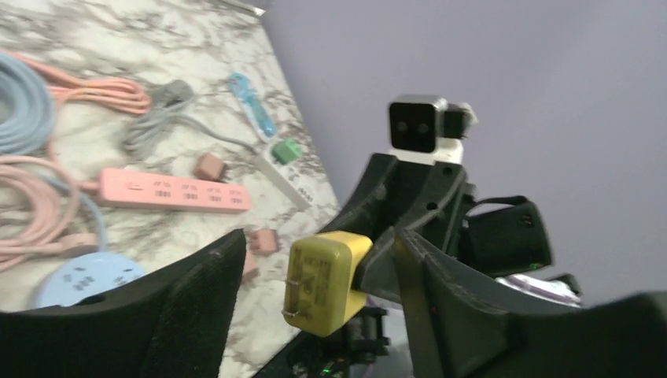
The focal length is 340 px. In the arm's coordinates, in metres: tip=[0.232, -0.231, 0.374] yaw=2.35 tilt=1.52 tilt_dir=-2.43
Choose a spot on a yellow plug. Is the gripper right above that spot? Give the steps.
Yellow plug: at (322, 302)
Spot straight below the gripper: (40, 345)
Offset right in the picture ≈ 0.018 m
Offset up in the picture ≈ -0.023 m (as if seen from straight overhead; perspective puts the point's pixel above the landing spot)
Picture right, in the arm's axes = (cos(yaw), sin(yaw)) = (cos(2.35), sin(2.35)) = (-0.703, 0.711)
Picture up, in the arm's axes = (-sin(yaw), cos(yaw)) = (-0.711, -0.703)
Move = offset right × picture right + offset up × picture up = 0.018 × (-0.703, 0.711) + (-0.023) × (-0.711, -0.703) = (0.004, 0.029) m
Goal = tip + move = (0.232, -0.231) + (0.004, 0.029) = (0.236, -0.202) m
Length of the move = √(0.004² + 0.029²) = 0.029 m
Lined up (within 0.02 m)? 0.029 ≥ 0.02, so no
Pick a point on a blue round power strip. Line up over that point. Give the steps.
Blue round power strip: at (101, 271)
Spot straight below the gripper: (40, 345)
Offset right in the picture ≈ 0.017 m
Offset up in the picture ≈ 0.074 m
Picture right, in the arm's axes = (cos(yaw), sin(yaw)) = (cos(2.35), sin(2.35)) = (-0.703, 0.711)
Picture up, in the arm's axes = (-sin(yaw), cos(yaw)) = (-0.711, -0.703)
Move = offset right × picture right + offset up × picture up = 0.017 × (-0.703, 0.711) + 0.074 × (-0.711, -0.703) = (-0.065, -0.040) m
Goal = tip + move = (0.232, -0.231) + (-0.065, -0.040) = (0.167, -0.271) m
Length of the move = √((-0.065)² + (-0.040)²) = 0.076 m
Lined up before moving (within 0.02 m)? 0.076 ≥ 0.02, so no
